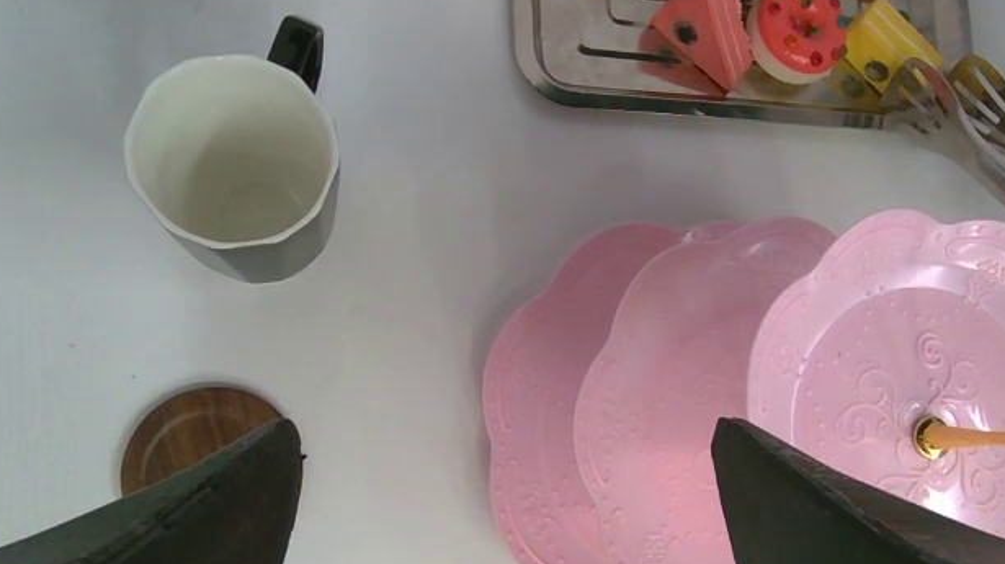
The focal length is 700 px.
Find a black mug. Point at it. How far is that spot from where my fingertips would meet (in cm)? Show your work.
Where the fingertips would meet: at (507, 434), depth ≈ 14.9 cm
Black mug: at (237, 169), depth ≈ 36.9 cm
Forward = object depth − fingertip depth = 36.9 − 14.9 = 22.0 cm
Right of the fingertips ≈ -14.5 cm
Down from the fingertips ≈ -11.4 cm
Straight-line distance = √(forward² + right² + down²) = √(22.0² + (-14.5)² + (-11.4)²) = 28.7 cm
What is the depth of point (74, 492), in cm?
35.9
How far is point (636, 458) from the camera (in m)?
0.318
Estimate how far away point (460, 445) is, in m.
0.408
